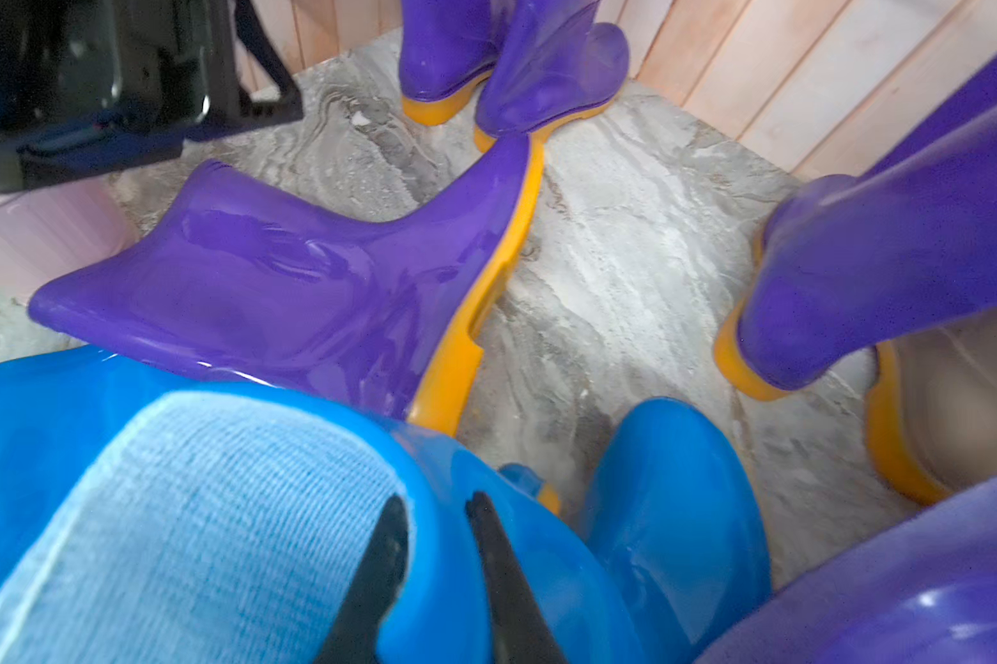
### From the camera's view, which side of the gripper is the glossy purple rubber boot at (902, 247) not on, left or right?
left

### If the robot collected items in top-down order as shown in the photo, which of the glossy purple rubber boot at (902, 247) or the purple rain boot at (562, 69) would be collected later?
the glossy purple rubber boot

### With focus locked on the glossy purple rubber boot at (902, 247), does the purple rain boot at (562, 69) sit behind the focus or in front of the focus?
behind the focus

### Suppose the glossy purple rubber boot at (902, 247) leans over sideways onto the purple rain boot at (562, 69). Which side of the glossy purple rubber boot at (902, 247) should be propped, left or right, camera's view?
left

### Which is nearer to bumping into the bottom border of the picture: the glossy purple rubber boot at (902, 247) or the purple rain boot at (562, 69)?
the glossy purple rubber boot

